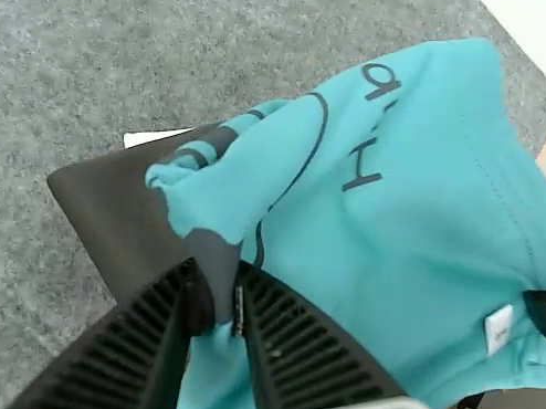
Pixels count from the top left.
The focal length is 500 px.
Along the camera's viewing axis, the teal shirt at (418, 217) is 6.8 inches out.
Between the spot at pixel (314, 222) and the spot at pixel (242, 303), the greater distance from the camera belongs to the spot at pixel (314, 222).
From the lens, the spot at pixel (273, 318) is about 4.2 inches away.
